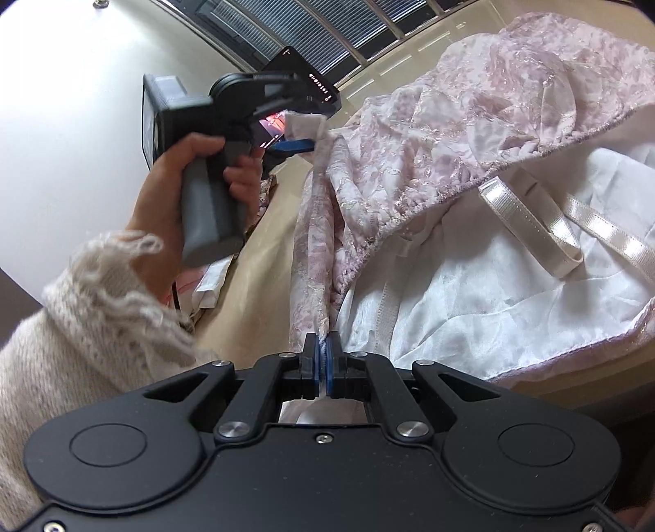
Comparing how far the point at (454, 377) and the point at (90, 189) are from the camera, the nearer is the point at (454, 377).
In camera coordinates, the point at (366, 93) has a depth of 19.6 inches.
A straight line from the point at (424, 289) to the point at (446, 19) would be 28.4 inches long.
From the viewpoint of this photo, the point at (538, 429) is 1.8 inches away.
